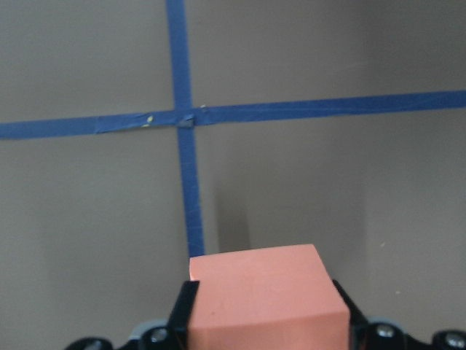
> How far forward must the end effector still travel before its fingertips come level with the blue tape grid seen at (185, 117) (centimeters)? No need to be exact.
approximately 4 cm
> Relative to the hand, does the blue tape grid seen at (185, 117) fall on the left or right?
left
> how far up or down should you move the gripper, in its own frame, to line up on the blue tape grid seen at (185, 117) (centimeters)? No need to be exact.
9 cm up
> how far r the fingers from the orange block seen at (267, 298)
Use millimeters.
approximately 28 mm
